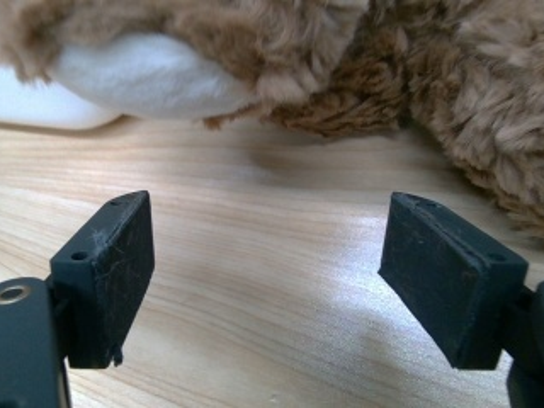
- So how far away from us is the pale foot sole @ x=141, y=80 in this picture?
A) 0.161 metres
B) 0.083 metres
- B
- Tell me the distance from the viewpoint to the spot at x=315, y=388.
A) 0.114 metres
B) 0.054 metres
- A
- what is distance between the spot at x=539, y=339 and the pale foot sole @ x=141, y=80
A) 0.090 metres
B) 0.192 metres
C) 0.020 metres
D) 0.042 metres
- A
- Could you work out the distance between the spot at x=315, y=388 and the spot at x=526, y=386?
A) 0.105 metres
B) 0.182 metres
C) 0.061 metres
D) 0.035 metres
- C
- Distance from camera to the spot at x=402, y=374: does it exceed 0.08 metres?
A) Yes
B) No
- A
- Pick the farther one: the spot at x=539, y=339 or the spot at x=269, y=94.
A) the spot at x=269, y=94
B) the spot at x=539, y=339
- A
